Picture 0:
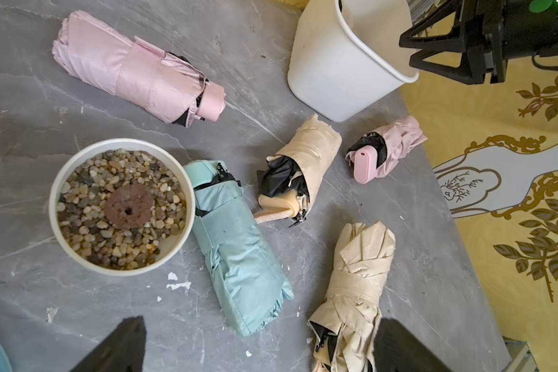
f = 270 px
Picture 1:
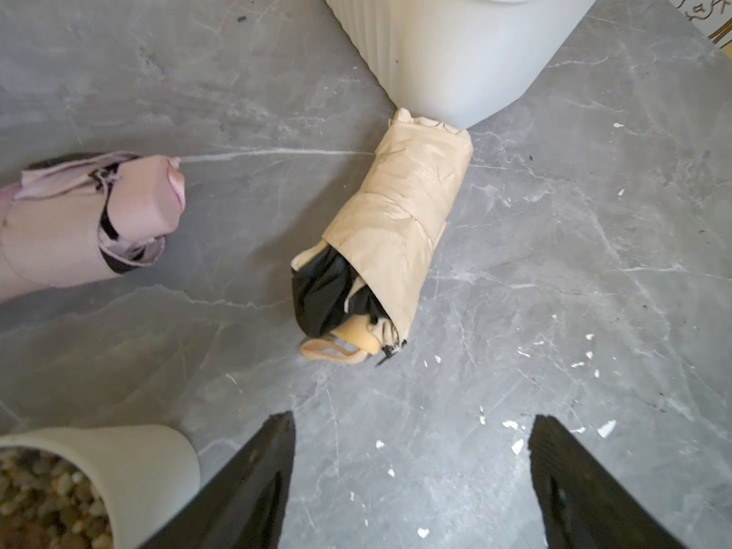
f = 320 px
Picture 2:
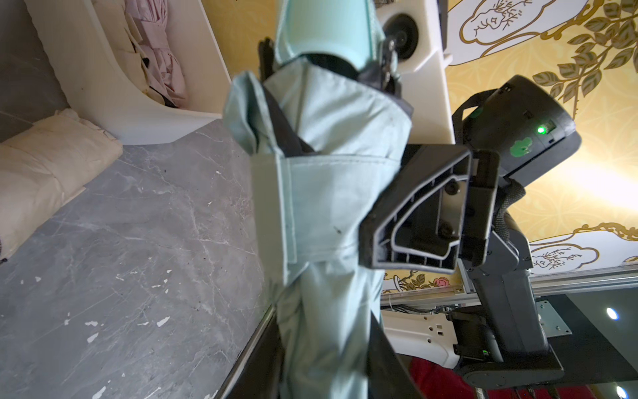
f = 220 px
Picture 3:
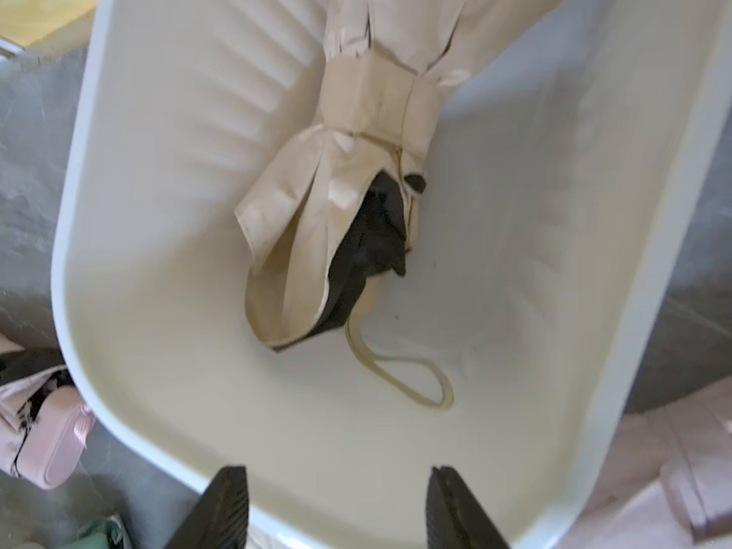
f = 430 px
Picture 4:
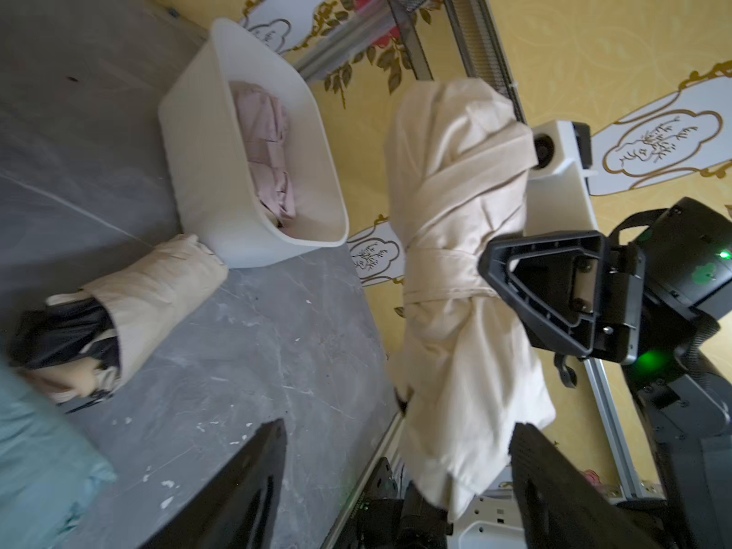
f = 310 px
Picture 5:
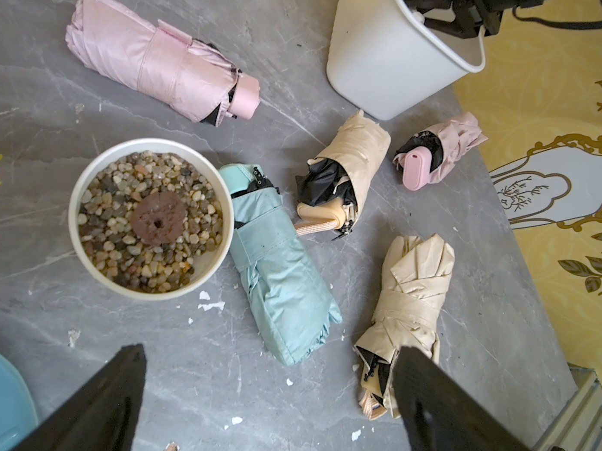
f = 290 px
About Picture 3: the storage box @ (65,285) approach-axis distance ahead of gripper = 0.060 m
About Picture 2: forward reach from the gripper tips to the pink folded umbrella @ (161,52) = 0.314 m
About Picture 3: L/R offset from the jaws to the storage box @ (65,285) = left: 0.090 m
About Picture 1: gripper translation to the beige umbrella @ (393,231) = left: 0.009 m, up: 0.012 m and forward: 0.112 m
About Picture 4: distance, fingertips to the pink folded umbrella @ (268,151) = 0.397 m
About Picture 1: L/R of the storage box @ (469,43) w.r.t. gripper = right
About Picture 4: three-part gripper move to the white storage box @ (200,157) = left: 0.206 m, up: 0.038 m and forward: 0.278 m
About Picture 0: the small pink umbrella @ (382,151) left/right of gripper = right
